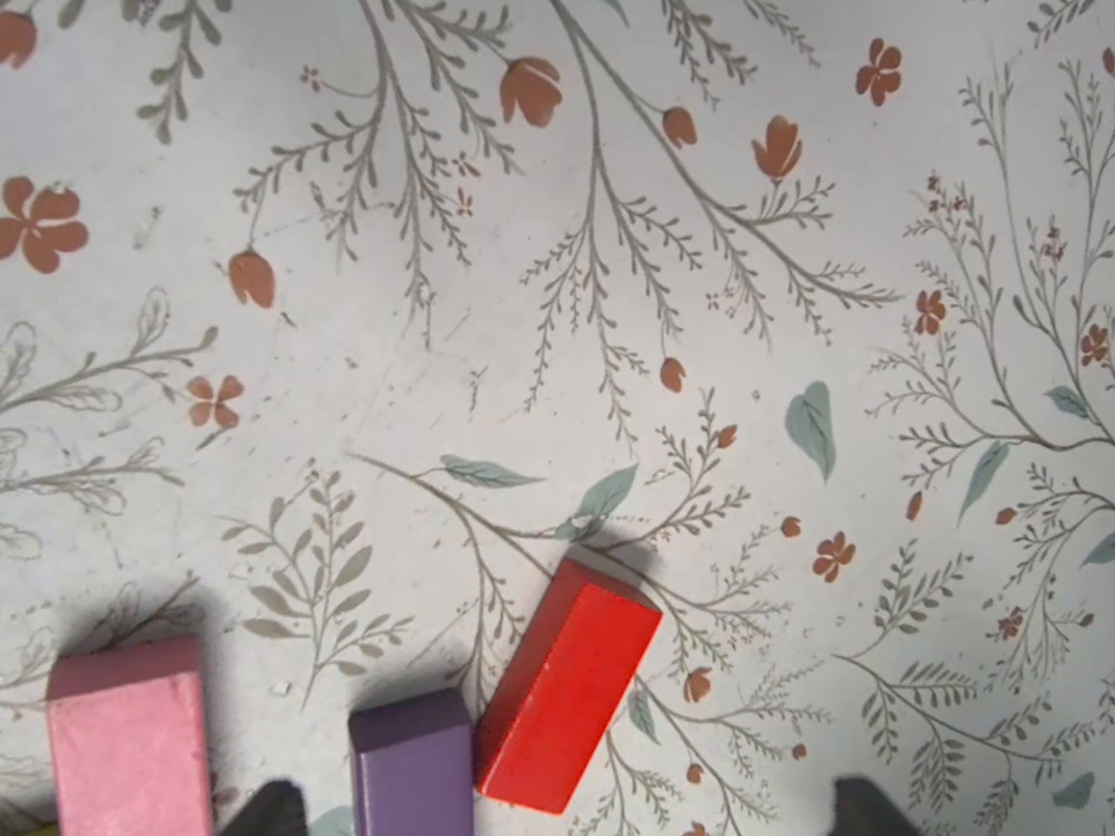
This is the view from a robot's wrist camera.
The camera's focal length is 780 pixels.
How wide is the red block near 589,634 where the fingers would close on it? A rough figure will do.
3 cm
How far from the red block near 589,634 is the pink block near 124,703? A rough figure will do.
11 cm
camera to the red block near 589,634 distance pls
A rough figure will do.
21 cm
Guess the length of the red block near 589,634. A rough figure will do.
6 cm
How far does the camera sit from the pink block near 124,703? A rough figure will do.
16 cm
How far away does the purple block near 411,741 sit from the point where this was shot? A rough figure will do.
19 cm
